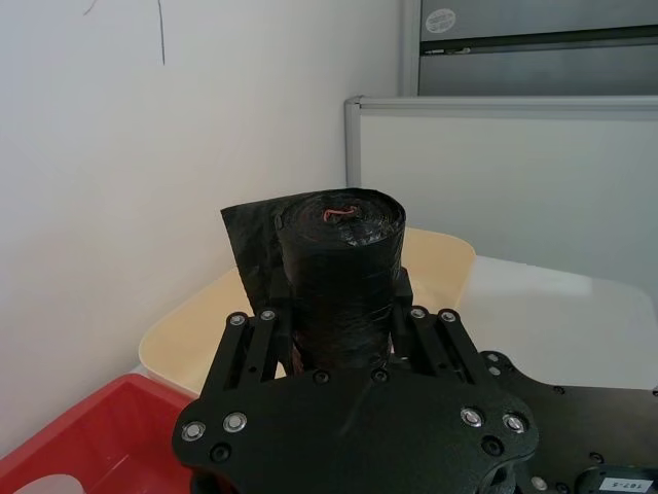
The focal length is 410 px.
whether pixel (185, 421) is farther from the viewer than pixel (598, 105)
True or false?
false

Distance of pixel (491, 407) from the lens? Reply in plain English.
I'd say 10.0 cm.

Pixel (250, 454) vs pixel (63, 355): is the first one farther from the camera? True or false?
false

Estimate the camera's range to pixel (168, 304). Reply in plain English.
Pixel (168, 304) sits about 45.3 cm away.

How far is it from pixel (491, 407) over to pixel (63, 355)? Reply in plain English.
Looks like 38.8 cm.

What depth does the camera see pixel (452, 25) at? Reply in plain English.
I'd estimate 85.5 cm.

